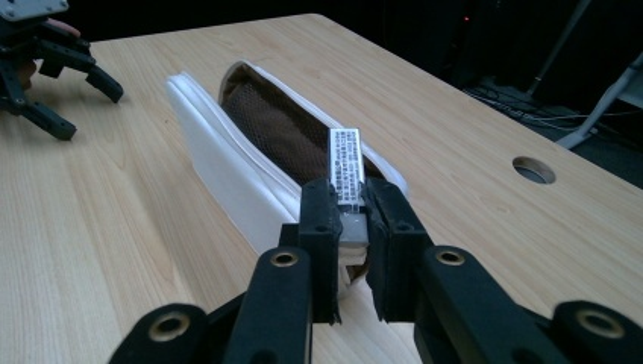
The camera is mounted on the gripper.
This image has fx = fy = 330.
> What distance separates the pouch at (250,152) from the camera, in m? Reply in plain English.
The depth of the pouch at (250,152) is 0.195 meters.
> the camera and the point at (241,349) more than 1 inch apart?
yes
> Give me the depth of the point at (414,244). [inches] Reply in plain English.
Seen from the camera, the point at (414,244) lies at a depth of 2.8 inches.
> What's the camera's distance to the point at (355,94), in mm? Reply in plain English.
The point at (355,94) is at a depth of 478 millimeters.
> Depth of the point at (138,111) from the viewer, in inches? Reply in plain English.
Looking through the camera, the point at (138,111) is about 15.5 inches away.
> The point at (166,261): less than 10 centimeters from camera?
no
